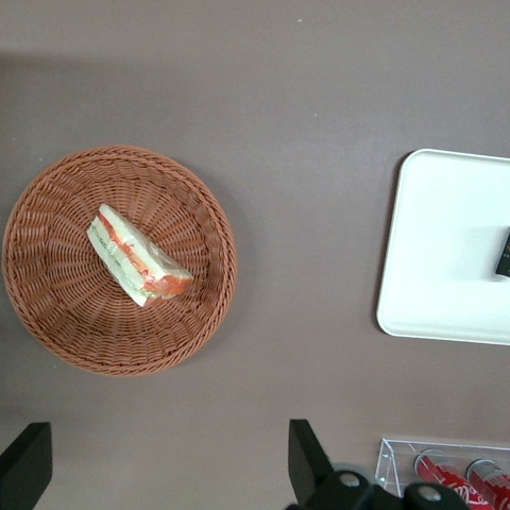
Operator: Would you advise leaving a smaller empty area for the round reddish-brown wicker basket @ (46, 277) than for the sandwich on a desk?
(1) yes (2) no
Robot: 2
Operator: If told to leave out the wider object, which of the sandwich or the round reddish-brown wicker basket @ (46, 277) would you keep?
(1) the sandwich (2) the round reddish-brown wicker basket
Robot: 1
